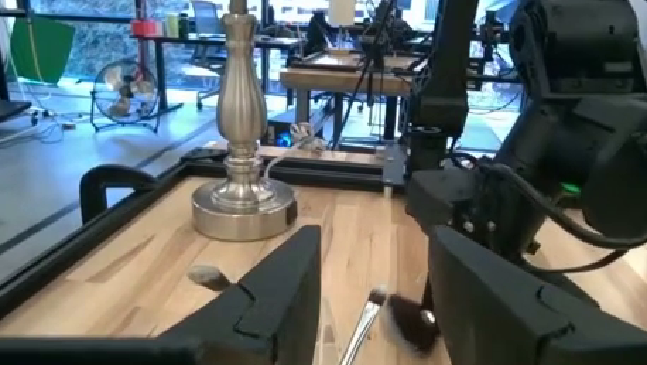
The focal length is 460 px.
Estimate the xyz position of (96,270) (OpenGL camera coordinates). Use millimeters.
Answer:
(-227, -88, -466)

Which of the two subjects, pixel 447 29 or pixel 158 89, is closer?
pixel 447 29

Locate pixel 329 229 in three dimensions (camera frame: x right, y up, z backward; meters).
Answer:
(0.008, -0.058, -0.567)

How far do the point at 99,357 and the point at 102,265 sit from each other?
49.0 cm

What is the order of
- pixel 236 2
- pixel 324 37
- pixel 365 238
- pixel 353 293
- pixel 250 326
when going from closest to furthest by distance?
pixel 250 326 < pixel 353 293 < pixel 236 2 < pixel 365 238 < pixel 324 37

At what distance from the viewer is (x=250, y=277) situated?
0.078 meters

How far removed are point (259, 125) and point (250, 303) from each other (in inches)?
18.82

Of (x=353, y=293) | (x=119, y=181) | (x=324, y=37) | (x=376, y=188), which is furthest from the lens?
(x=324, y=37)

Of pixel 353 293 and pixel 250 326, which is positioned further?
pixel 353 293

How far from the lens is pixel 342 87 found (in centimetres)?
191.5

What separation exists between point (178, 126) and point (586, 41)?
4328 mm

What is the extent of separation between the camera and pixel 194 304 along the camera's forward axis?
0.418 m

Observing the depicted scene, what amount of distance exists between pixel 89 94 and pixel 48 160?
3.789 ft

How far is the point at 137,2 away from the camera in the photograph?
13.521ft

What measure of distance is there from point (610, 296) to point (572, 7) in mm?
301

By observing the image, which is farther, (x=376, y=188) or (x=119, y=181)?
(x=376, y=188)

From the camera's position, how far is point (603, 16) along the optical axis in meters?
0.289

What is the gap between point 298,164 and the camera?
74.7 centimetres

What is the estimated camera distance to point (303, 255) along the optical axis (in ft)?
0.288

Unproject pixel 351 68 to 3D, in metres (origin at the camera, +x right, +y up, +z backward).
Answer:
(0.124, 0.512, -2.044)

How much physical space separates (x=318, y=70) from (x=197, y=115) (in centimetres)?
303.1

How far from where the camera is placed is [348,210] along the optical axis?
62.4 centimetres

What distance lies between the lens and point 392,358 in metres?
0.360
